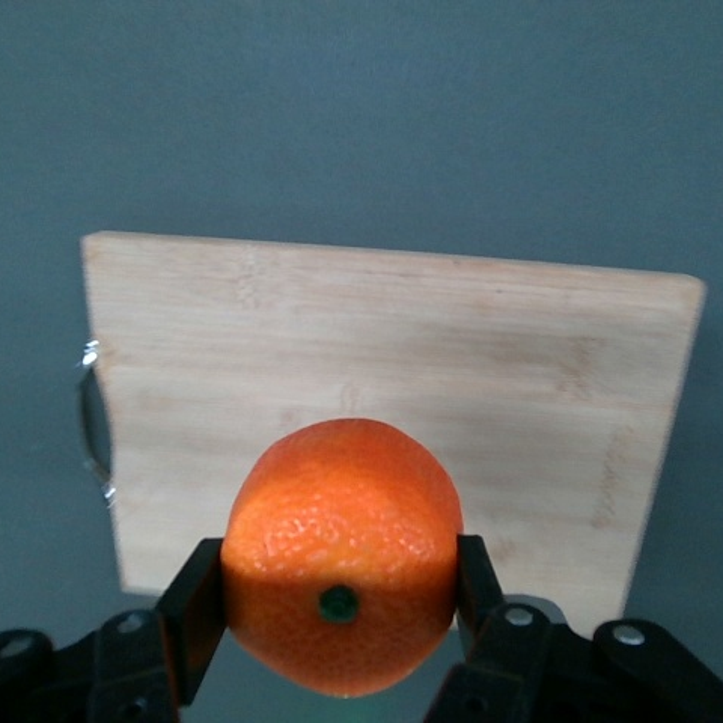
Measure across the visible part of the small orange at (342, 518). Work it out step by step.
Actual size ≈ 7.2 cm
Edge pixels: (328, 694), (350, 419)
Size in the image = √((350 − 328)² + (694 − 419)²) = 276 px
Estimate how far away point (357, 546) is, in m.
0.135
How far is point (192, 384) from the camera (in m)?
0.340
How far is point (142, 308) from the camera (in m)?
0.326
